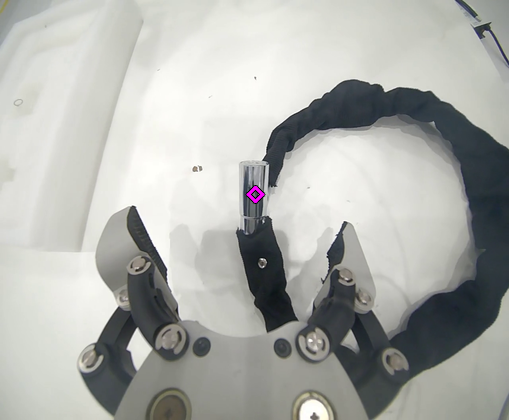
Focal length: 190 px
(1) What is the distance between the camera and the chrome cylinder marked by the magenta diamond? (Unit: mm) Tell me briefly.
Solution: Its depth is about 116 millimetres.
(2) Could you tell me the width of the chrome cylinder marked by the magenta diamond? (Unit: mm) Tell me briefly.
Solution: That'd be about 18 millimetres.
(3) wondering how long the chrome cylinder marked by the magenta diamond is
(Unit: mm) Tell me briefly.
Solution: It's about 45 millimetres long.
